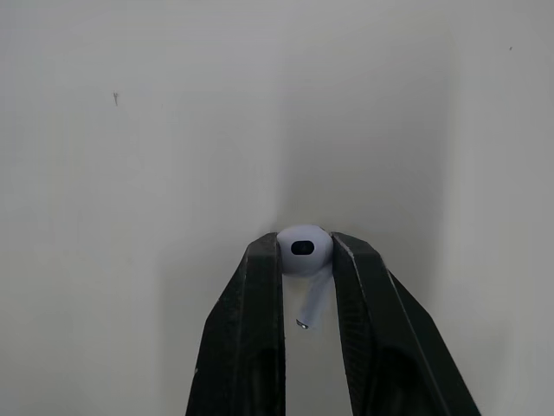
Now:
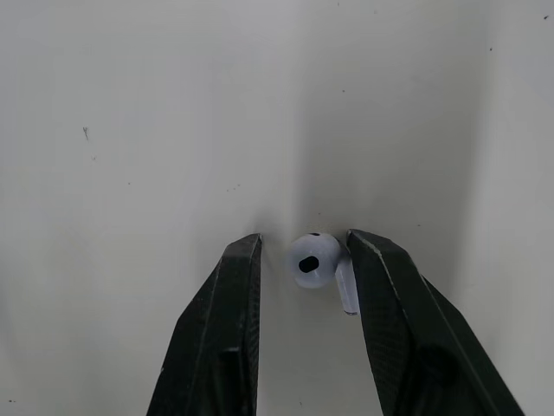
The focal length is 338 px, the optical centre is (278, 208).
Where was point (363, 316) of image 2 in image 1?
on the gripper
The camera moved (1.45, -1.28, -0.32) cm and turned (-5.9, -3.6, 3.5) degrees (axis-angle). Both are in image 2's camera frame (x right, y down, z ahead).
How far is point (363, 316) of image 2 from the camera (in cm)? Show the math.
In image 1: it moves with the camera, so can't triangulate
Depth: about 8.4 cm
